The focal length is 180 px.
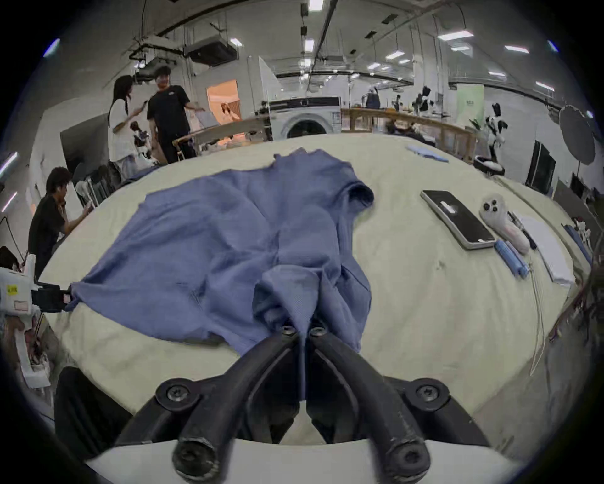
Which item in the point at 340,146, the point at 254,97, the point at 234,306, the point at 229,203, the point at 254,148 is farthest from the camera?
the point at 254,97

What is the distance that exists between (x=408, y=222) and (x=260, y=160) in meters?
0.503

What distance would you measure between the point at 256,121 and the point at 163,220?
4.744 ft

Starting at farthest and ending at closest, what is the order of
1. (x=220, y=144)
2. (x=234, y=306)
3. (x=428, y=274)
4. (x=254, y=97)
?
(x=254, y=97) > (x=220, y=144) > (x=428, y=274) > (x=234, y=306)

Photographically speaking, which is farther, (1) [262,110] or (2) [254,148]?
(1) [262,110]

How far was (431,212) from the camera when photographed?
0.251m

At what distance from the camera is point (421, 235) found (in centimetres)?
21.8

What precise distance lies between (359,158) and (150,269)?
56.7 cm

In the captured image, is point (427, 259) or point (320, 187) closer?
point (427, 259)

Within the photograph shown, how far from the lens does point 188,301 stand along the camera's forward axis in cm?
17.3

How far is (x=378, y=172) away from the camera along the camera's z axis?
38.9 cm

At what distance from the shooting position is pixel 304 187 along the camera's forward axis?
32.0cm

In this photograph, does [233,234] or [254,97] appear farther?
[254,97]

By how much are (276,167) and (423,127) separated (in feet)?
14.978

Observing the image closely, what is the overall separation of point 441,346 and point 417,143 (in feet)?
3.413

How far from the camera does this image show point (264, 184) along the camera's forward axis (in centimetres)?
35.4

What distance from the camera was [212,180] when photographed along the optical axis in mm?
391

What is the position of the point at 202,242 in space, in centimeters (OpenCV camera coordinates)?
(-15.0, 0.0, 24.3)

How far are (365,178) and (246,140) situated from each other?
199.4cm

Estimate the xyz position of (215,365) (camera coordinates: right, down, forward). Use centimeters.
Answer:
(-8.1, 11.5, 12.9)

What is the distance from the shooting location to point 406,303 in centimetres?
15.5

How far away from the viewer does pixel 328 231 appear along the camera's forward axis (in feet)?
0.718

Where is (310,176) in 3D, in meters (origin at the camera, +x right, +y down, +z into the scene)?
(0.017, -0.135, 0.353)
